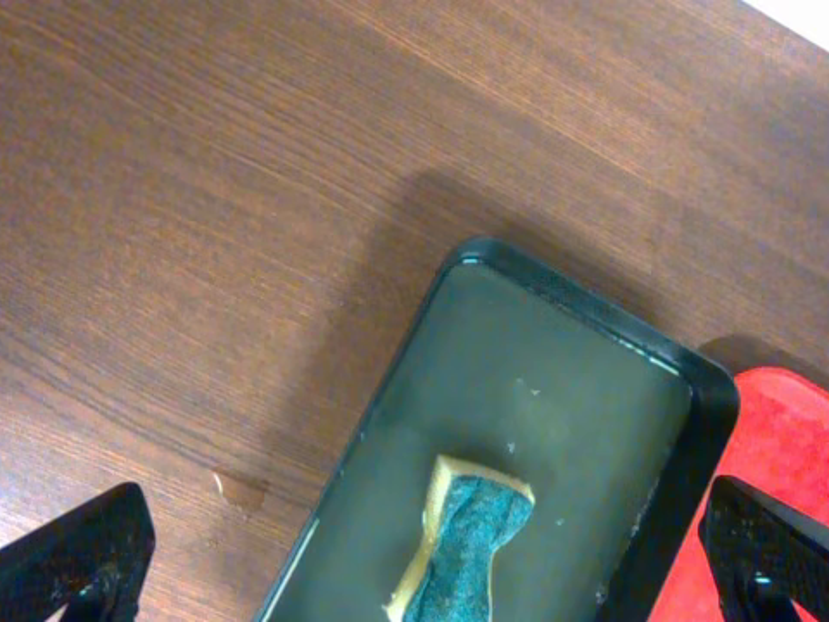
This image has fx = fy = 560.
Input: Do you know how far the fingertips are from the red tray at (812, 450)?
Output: 36.8 cm
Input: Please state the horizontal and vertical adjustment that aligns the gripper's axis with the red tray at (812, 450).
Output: right 24.8 cm; down 16.7 cm
